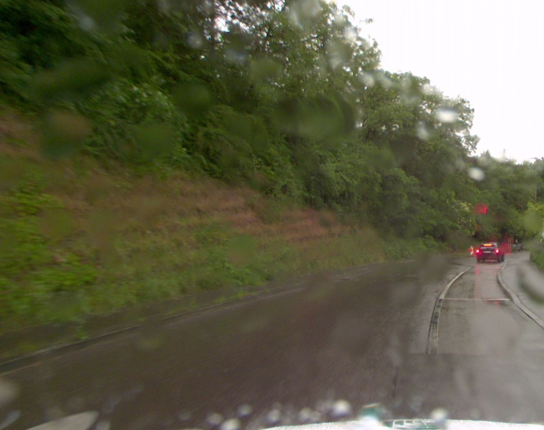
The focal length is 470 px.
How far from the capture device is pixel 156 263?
13.0 meters

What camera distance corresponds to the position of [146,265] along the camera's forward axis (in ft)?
41.0

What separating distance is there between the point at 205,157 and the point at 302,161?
317 inches

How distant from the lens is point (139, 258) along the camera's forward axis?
1286cm

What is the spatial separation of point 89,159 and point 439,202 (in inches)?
1613

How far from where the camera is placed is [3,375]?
6446mm

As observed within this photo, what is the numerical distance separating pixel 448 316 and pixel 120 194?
8928 millimetres

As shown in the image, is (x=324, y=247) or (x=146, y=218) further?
(x=324, y=247)

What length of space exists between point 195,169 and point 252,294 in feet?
21.1

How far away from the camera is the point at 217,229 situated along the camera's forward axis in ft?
55.5

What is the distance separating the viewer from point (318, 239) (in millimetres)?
24637

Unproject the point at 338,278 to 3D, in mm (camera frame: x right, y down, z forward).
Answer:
(2944, 2723, 19990)

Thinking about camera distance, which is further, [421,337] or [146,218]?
[146,218]

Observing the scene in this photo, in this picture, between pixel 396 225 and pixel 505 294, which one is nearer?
pixel 505 294

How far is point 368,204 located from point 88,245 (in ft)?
78.9

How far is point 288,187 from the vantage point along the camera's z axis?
74.7 feet

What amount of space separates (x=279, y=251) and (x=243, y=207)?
7.46 feet

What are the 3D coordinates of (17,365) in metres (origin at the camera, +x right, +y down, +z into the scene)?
(-2.96, 1.85, 6.65)

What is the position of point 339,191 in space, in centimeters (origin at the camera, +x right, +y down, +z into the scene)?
(405, -134, 2688)

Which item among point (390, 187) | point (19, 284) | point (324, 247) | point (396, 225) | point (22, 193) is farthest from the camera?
point (396, 225)

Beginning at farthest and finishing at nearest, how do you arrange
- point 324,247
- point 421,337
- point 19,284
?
point 324,247
point 19,284
point 421,337

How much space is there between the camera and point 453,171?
6041cm

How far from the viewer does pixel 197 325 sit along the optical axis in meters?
9.55
